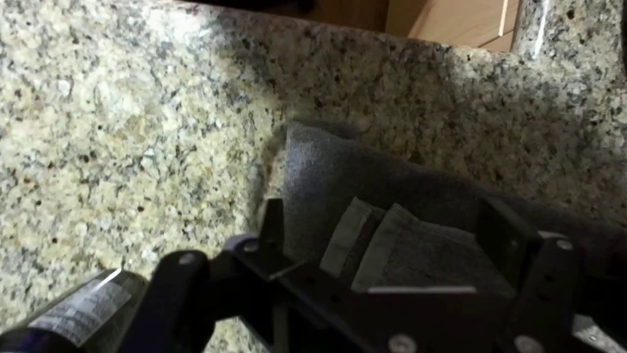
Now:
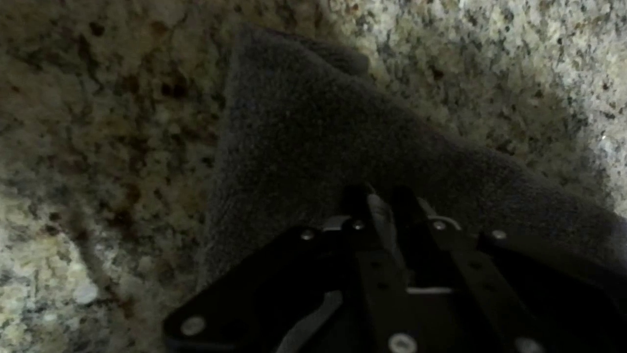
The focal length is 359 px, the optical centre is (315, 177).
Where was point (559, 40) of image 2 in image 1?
[589, 169]
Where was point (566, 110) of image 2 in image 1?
[589, 214]
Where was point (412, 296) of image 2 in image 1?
on the gripper
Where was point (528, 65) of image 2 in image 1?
[563, 181]
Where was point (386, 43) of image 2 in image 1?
[471, 154]
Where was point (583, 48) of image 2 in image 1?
[608, 176]
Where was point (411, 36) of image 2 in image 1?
[487, 153]
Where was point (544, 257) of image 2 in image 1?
on the gripper
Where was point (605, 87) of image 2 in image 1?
[624, 205]
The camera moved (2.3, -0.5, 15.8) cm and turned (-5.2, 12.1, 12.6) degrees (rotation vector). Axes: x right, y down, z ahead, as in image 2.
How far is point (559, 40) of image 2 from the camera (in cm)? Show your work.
Match in image 1: (589, 169)
Lens distortion: small
Corrected for the turn = (589, 169) rotated by (5.2, -12.1, -12.6) degrees = (477, 94)
Disparity in x = 477 - 559 = -82 px
Pixels from centre = 477 - 315 = 162 px
Depth = (focal length · move right - pixels from centre · move ahead) / disparity = (359 · 2.3 - 162 · 15.8) / (-82) = (825.7 - 2559.6) / (-82) = -1733.9 / (-82) = 21.1 cm
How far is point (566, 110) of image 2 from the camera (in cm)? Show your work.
Match in image 1: (589, 214)
Lens distortion: small
Corrected for the turn = (589, 214) rotated by (5.2, -12.1, -12.6) degrees = (483, 133)
Disparity in x = 483 - 566 = -83 px
Pixels from centre = 483 - 315 = 168 px
Depth = (focal length · move right - pixels from centre · move ahead) / disparity = (359 · 2.3 - 168 · 15.8) / (-83) = (825.7 - 2654.4) / (-83) = -1828.7 / (-83) = 22.0 cm
